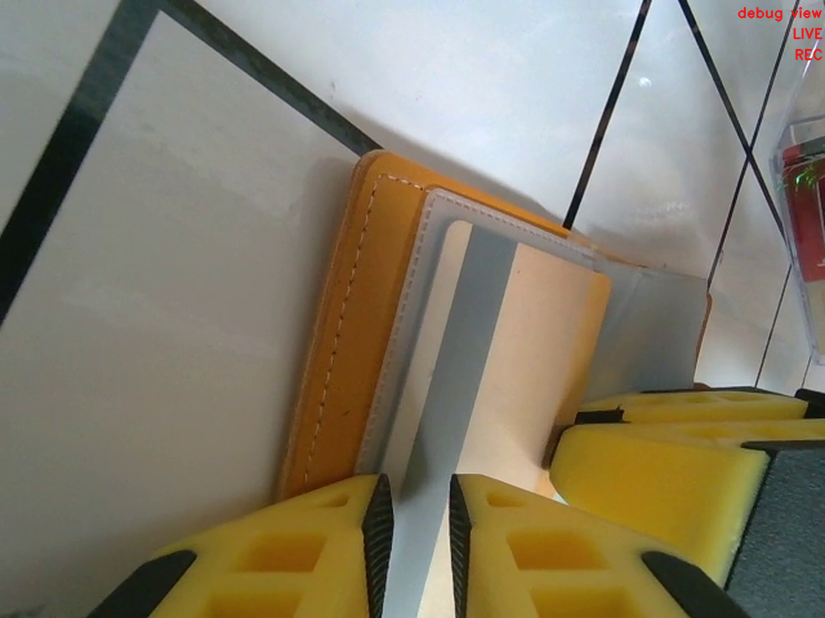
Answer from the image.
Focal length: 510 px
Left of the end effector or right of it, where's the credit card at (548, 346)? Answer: right
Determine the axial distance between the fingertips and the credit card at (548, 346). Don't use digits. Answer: three centimetres
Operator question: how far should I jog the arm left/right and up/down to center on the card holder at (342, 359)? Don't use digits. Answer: left by one centimetre, up by three centimetres
